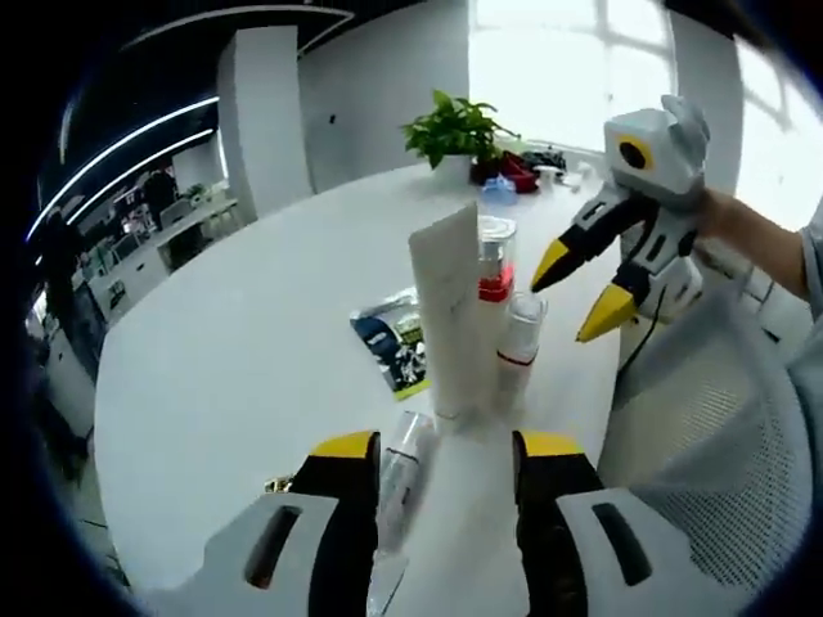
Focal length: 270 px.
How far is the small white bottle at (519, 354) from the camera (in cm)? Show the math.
Physical span ≈ 2.8 cm
Edges: (498, 349), (536, 358)
Apparent span = √((536 - 498)² + (358 - 349)²) = 39 px
Distance = focal length · physical span / apparent span = 270 · 2.8 / 39 = 19.4 cm
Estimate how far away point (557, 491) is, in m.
0.064
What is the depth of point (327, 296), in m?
0.406
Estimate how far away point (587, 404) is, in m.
0.241
